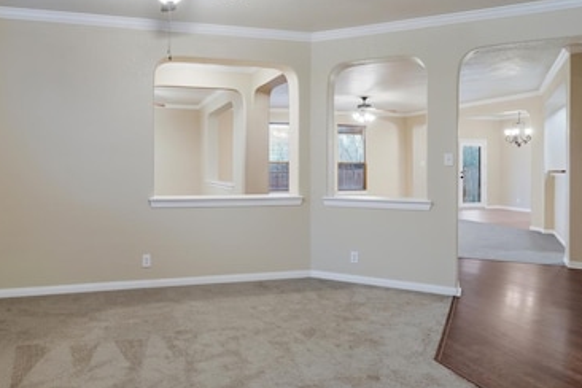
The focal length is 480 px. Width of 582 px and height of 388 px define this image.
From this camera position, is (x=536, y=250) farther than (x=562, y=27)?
Yes

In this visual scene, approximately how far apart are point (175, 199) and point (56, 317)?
4.82 ft

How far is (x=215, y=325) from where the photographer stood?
3.45 metres

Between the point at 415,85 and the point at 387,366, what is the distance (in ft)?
20.6

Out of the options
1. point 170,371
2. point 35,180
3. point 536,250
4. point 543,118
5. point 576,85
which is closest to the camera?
point 170,371

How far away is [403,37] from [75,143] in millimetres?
3172

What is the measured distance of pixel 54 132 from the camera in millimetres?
3972

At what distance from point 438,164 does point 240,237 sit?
1.96m

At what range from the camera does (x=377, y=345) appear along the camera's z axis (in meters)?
3.20

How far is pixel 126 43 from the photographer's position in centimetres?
417

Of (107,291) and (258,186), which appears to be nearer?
(107,291)

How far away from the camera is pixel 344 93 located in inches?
349

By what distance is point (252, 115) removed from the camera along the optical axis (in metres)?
6.43

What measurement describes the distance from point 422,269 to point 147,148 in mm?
2777

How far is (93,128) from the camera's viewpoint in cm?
410

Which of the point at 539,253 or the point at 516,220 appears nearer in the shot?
the point at 539,253

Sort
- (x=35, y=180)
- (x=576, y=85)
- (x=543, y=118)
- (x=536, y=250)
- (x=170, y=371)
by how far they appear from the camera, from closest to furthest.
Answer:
(x=170, y=371)
(x=35, y=180)
(x=576, y=85)
(x=536, y=250)
(x=543, y=118)

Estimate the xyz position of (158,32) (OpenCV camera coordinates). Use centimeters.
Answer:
(-126, -152, 428)

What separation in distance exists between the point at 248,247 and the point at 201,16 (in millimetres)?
2233

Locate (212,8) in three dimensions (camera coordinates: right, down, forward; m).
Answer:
(-0.68, -1.59, 3.93)

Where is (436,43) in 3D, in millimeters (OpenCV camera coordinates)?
(1293, -1373, 4429)

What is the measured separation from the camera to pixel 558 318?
403 centimetres

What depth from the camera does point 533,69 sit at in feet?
23.5
